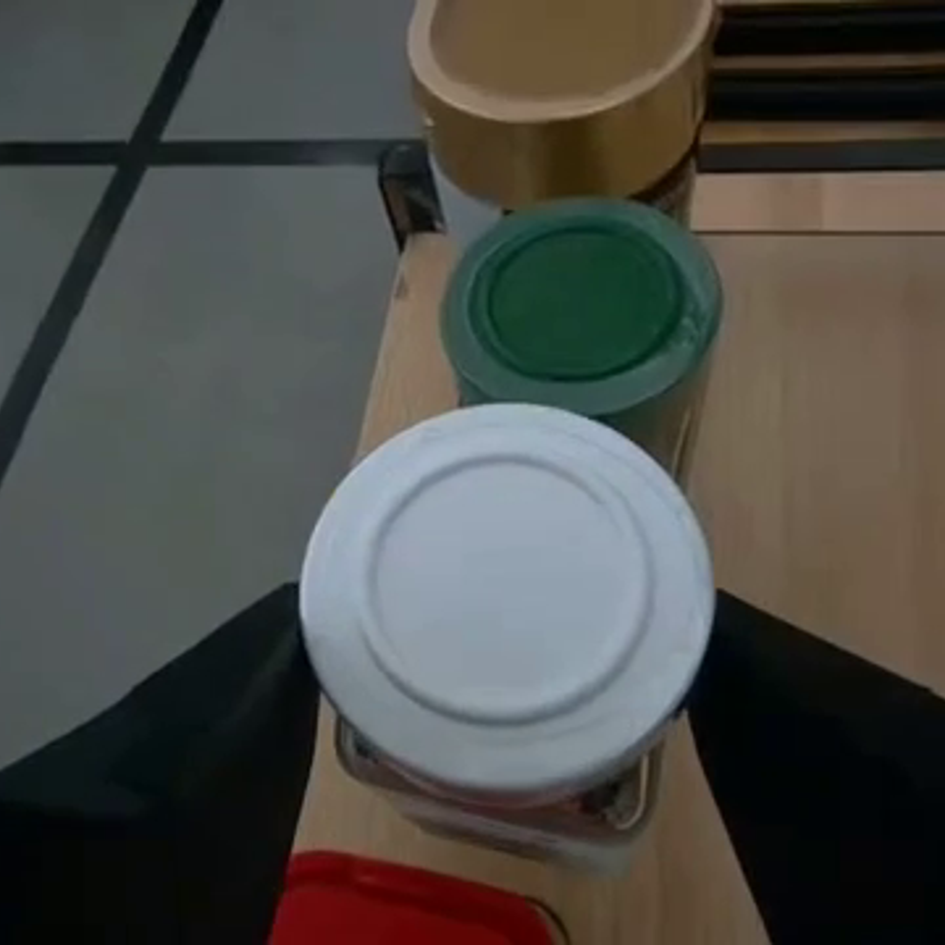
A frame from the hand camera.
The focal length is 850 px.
Is the gold-rimmed jar right of the gripper or left of it?
right
How far forward must the end effector still travel before its fingertips draw even with the gold-rimmed jar? Report lengths in mm.
77
To have my jaws aim straight at the gold-rimmed jar, which way in my camera view: up or down?
up
